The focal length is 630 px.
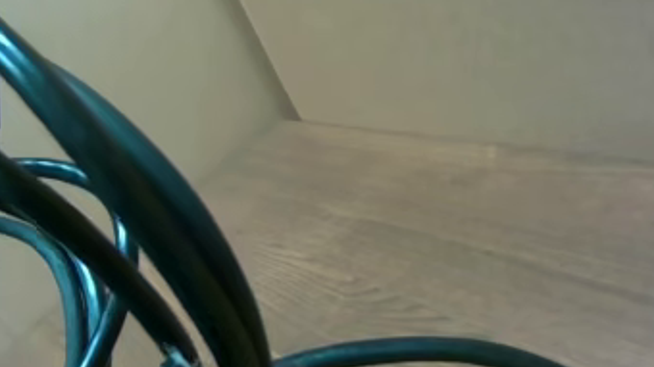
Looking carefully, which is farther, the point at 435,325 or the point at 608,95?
the point at 608,95

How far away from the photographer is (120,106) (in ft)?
3.28

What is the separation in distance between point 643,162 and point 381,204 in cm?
28.9

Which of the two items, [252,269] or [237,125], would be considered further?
[237,125]

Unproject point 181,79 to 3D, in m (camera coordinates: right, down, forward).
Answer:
(-0.253, -0.180, 1.057)

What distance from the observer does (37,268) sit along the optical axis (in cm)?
94.5

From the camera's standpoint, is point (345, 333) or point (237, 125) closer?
point (345, 333)

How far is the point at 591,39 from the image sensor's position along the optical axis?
625 mm

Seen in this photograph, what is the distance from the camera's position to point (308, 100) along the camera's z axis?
3.567ft

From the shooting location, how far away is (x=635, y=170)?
673 millimetres

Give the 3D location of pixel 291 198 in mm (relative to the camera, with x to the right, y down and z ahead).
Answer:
(-55, 22, 928)

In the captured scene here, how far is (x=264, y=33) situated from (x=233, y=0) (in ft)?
0.34

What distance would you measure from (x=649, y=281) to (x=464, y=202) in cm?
22.7

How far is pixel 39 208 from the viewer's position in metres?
0.09

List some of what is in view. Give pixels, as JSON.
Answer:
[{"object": "cords", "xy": [81, 146]}]

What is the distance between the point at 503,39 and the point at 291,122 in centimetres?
52.6

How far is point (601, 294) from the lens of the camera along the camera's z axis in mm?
564

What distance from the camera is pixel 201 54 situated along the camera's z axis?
1.07 metres
